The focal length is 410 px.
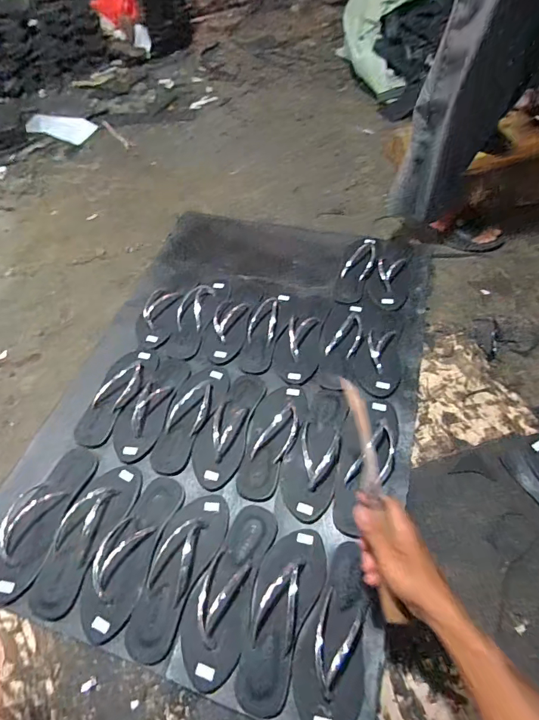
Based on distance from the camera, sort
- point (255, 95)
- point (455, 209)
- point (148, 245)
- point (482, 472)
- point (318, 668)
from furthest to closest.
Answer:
point (255, 95) > point (148, 245) > point (455, 209) > point (482, 472) > point (318, 668)

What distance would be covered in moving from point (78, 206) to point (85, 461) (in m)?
0.876

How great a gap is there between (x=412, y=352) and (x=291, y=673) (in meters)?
0.603

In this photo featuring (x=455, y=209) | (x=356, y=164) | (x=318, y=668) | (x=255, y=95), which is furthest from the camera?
(x=255, y=95)

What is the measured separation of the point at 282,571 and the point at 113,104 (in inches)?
68.41

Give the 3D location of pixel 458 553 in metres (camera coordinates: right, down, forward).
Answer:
(0.302, 0.309, 0.656)

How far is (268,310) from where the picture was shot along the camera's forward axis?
0.923 metres

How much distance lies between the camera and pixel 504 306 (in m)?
0.927

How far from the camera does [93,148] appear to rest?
144.8cm

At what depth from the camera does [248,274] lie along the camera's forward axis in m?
1.057

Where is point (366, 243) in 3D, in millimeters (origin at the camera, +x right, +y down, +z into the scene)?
(245, -293, 1035)

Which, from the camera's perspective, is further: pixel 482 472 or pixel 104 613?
pixel 482 472

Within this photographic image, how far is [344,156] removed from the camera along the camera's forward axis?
4.308 ft

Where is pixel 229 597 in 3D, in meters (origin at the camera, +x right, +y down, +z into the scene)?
(-0.058, 0.350, 0.603)

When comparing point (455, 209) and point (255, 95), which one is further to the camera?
point (255, 95)

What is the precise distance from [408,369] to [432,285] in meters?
0.262

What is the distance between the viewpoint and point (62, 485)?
72.6cm

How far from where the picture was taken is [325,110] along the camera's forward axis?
4.768 feet

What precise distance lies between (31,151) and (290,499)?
148.6 cm

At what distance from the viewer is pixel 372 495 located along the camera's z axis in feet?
1.777

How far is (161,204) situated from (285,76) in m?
0.825

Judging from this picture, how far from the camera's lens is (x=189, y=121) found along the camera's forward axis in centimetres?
152.5

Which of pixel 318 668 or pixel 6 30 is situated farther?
pixel 6 30
